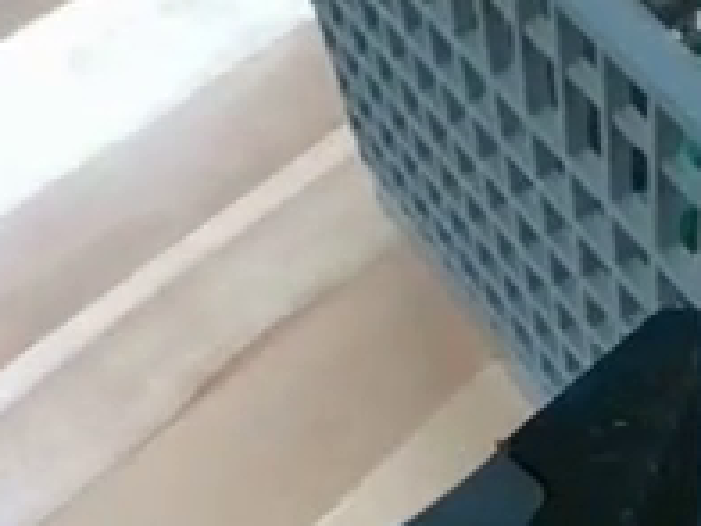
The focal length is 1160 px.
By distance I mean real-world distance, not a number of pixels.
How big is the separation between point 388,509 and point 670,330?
186 millimetres

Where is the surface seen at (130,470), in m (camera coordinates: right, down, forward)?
(-0.048, 0.048, 0.297)

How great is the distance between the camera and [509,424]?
28.1 cm

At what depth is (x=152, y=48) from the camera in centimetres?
40.1

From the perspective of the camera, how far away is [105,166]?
1.206 feet

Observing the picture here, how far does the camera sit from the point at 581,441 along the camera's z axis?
0.076 meters

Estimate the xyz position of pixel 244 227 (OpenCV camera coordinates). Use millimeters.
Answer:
(-27, -11, 342)

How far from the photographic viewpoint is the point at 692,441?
0.289 feet

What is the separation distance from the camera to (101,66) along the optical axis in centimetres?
40.0

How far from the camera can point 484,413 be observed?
28.5 cm

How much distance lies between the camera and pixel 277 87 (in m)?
0.376

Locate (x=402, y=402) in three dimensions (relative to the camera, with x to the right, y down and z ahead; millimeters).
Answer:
(14, 34, 292)

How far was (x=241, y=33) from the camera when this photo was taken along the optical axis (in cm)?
39.7
